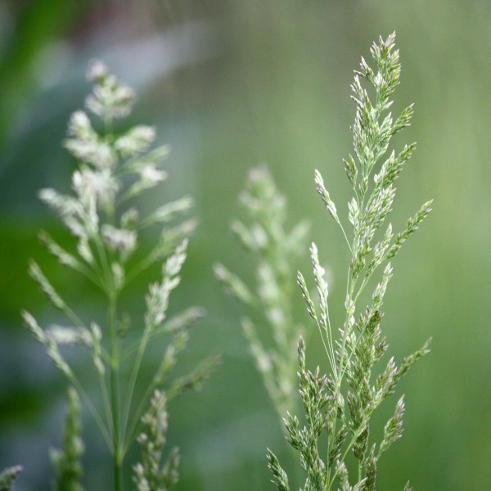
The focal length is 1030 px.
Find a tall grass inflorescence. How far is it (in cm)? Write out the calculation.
Position in the image: (359, 328)
Edge pixels: (333, 488), (389, 37)
Size in the image = √((389 - 333)² + (488 - 37)²) = 454 px
Physical size ≈ 11.2 cm
Distance = focal length · physical size / size in the image = 1030 · 11.2 / 454 = 25.4 cm
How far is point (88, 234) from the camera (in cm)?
29.9
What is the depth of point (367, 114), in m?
0.258
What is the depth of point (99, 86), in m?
0.315
